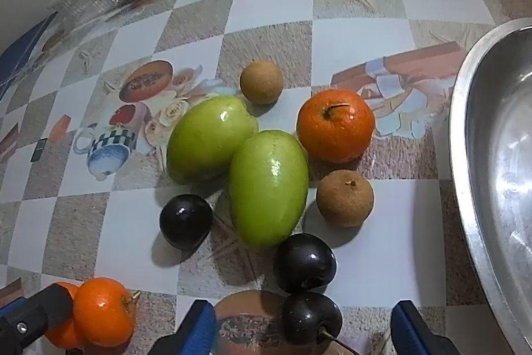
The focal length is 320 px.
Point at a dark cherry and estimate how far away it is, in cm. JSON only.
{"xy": [186, 218], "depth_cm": 14.6}
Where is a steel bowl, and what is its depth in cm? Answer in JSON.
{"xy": [531, 94], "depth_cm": 14.9}
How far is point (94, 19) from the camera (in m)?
0.291
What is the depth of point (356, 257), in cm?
14.8
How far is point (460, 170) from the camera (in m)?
0.117
